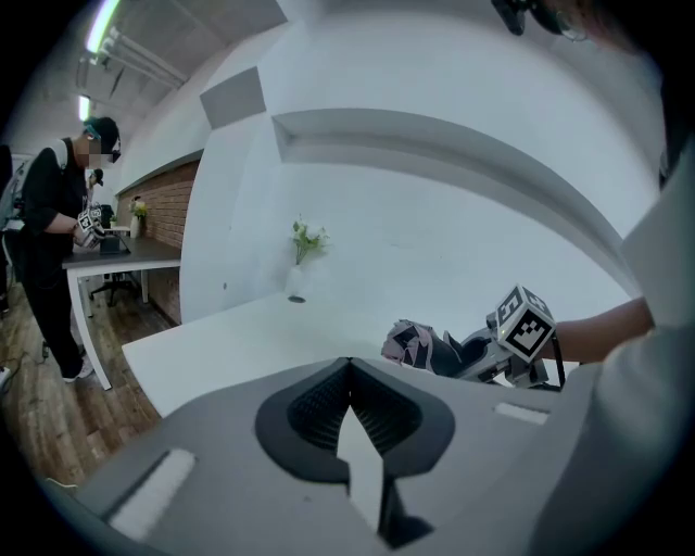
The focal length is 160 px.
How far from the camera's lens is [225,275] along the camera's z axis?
0.549 metres

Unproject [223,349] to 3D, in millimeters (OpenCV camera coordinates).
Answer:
(-232, 136, 250)

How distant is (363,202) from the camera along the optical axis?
1.920 feet

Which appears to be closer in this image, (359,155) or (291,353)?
(291,353)

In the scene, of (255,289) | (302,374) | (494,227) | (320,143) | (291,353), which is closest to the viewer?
(302,374)

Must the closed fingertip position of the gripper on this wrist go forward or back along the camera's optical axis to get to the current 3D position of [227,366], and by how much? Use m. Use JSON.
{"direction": "forward", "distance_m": 0.107}

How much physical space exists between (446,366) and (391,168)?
25.47 inches

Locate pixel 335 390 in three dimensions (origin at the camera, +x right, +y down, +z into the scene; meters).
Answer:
(-0.007, 0.066, 0.084)

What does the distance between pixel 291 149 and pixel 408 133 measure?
51.4 centimetres

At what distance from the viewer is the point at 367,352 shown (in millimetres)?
374

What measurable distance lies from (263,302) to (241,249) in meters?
0.262

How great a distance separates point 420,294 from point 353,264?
10.85 inches

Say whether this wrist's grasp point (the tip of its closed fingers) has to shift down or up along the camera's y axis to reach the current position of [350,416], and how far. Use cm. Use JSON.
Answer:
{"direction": "down", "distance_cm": 15.0}

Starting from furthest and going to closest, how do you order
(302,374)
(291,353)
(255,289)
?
(255,289) → (291,353) → (302,374)

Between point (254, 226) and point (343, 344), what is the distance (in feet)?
1.924

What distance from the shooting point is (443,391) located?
0.061 metres

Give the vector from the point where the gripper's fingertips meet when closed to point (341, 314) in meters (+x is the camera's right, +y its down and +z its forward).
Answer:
(-0.028, 0.080, 0.460)

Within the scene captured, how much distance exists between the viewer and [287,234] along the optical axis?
26.19 inches

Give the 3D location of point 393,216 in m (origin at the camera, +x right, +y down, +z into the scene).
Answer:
(0.170, -0.220, 0.567)

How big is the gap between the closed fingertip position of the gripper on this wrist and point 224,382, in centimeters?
23.1

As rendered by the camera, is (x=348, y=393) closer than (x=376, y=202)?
Yes

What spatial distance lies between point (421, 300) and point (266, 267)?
0.670 m

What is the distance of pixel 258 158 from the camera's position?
519mm

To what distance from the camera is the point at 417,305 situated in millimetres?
577

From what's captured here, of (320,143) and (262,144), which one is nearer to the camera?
(262,144)

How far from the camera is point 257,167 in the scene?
534 mm

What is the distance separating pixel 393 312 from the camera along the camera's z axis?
59.8 centimetres
